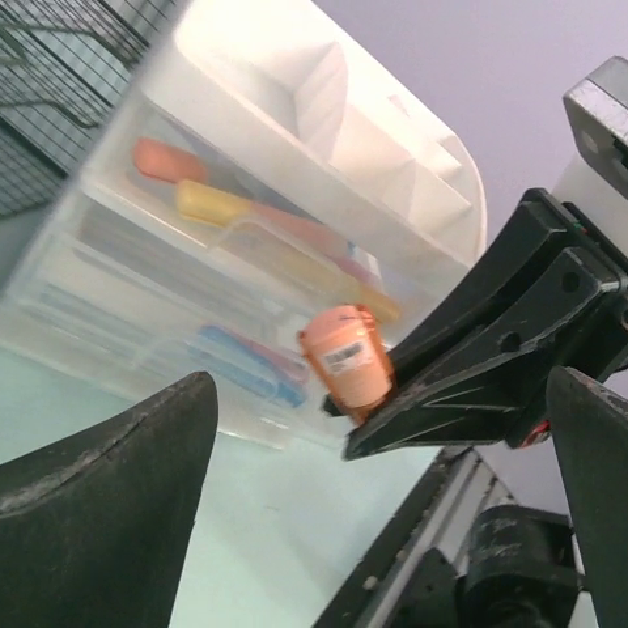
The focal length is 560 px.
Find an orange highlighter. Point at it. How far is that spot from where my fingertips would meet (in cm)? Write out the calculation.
Where the fingertips would meet: at (382, 383), depth: about 14.9 cm
Orange highlighter: at (342, 343), depth: about 18.8 cm
Forward = object depth - fingertip depth = 18.8 - 14.9 = 3.9 cm
Right of the fingertips: about -1.4 cm
Down from the fingertips: about -0.9 cm
Distance = sqrt(forward^2 + right^2 + down^2) = sqrt(3.9^2 + (-1.4)^2 + (-0.9)^2) = 4.2 cm
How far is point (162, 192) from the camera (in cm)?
32.5
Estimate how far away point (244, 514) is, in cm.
40.2
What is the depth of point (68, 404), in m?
0.36
